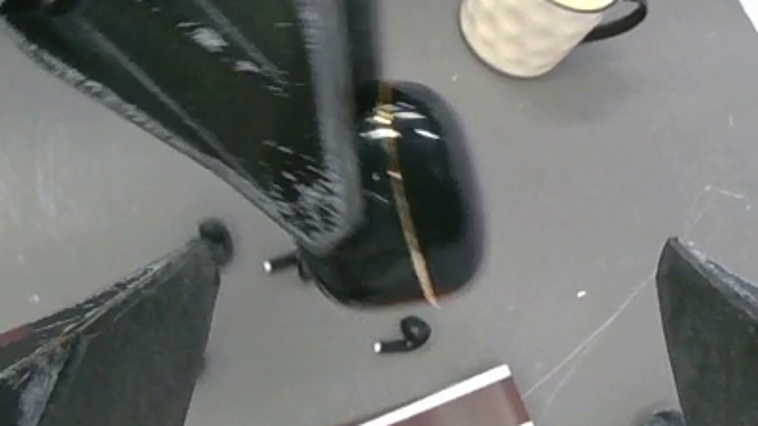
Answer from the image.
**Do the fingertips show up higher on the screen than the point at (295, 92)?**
No

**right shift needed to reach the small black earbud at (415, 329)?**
No

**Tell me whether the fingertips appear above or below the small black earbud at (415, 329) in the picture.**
Above

